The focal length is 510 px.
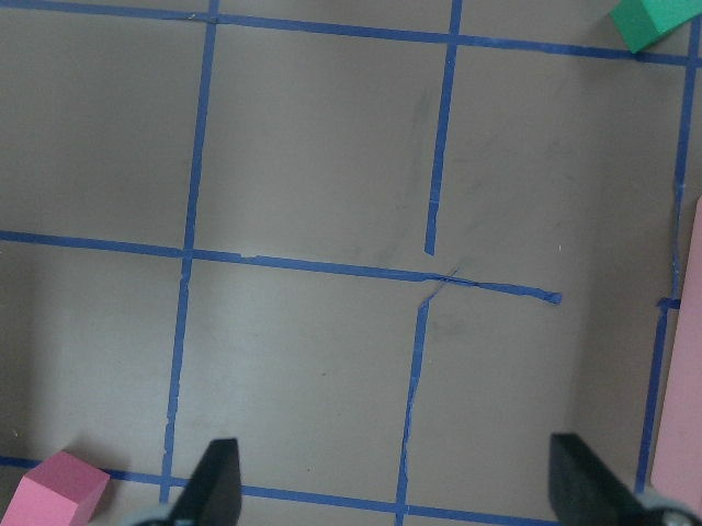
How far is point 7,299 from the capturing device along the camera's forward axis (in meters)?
0.526

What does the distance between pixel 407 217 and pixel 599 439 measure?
0.295 metres

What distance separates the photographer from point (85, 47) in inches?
20.29

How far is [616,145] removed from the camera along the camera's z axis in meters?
0.501

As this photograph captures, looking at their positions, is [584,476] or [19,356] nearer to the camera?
[584,476]

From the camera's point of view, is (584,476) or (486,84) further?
(486,84)

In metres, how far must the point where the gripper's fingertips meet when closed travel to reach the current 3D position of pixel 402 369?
0.360

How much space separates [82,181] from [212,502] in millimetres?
490

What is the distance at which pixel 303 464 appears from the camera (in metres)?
0.521

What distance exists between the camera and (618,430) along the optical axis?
20.06 inches

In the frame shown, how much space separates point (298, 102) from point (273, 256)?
157 millimetres

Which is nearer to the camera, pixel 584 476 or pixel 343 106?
pixel 584 476

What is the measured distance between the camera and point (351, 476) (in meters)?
0.520

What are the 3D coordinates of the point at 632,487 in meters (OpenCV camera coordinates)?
(0.282, 0.224, 0.511)

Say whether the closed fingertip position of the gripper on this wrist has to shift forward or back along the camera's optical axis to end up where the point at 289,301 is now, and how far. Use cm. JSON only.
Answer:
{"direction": "forward", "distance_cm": 35.6}

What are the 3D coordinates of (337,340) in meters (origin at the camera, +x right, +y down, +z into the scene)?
(-0.015, 0.077, 0.516)

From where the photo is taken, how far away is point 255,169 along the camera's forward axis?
51.3cm

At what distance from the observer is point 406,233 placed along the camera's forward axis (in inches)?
20.11

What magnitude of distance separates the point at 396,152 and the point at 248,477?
364 millimetres

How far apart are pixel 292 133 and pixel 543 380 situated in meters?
0.354

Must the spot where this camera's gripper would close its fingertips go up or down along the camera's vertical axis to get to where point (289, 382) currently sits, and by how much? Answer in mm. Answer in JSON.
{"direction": "down", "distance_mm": 63}

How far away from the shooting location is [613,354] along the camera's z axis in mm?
508

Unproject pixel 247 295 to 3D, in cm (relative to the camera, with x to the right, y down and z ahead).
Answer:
(-10.7, 3.1, 51.8)

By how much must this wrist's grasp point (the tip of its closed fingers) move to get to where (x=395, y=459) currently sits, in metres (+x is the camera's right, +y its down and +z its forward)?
(0.031, 0.141, 0.357)

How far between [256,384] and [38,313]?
23.7cm
